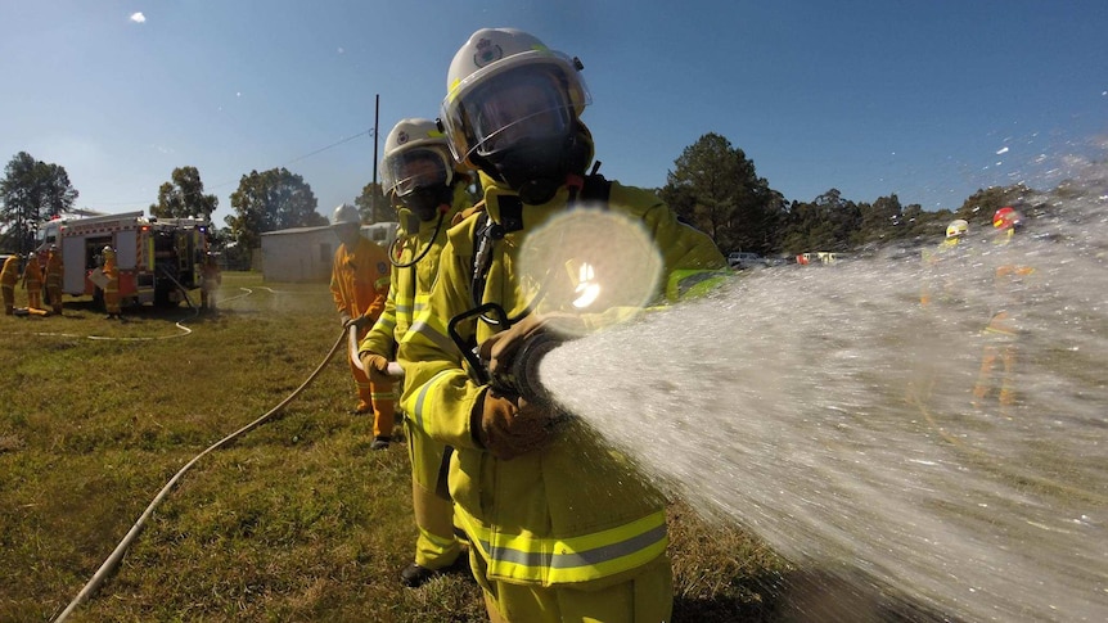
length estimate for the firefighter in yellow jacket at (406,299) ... 2.0 m
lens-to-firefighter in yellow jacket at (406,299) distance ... 2.7 m
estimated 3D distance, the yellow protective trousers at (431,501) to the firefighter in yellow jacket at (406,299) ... 0.8 m
